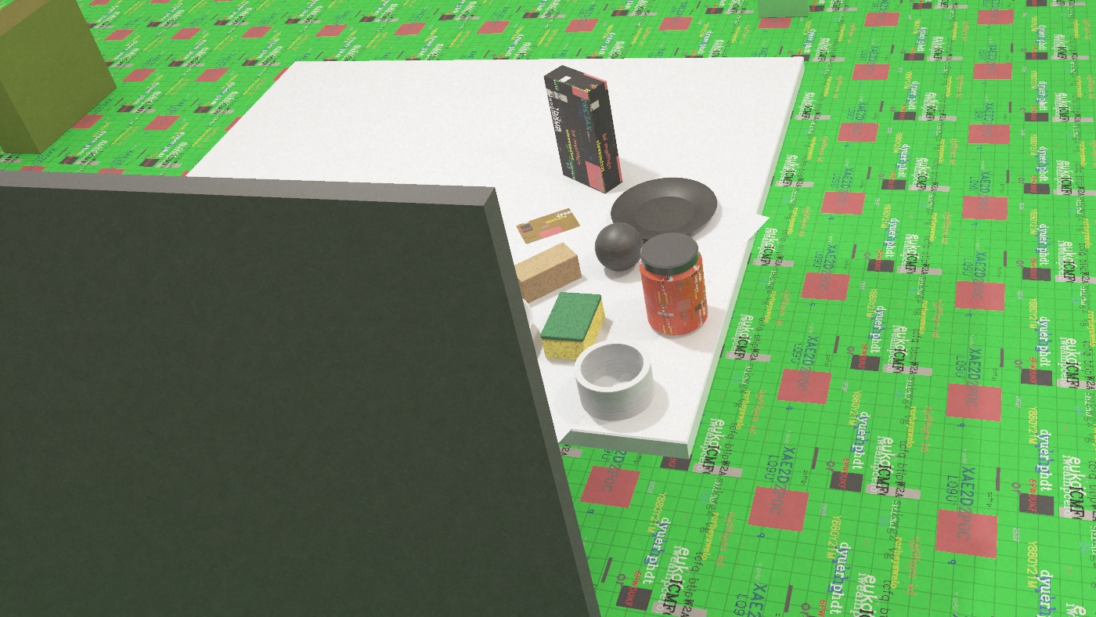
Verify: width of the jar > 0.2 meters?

no

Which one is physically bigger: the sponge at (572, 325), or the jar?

the jar

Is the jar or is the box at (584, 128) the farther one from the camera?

the box

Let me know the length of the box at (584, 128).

approx. 0.19 meters

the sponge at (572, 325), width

approx. 0.07 meters

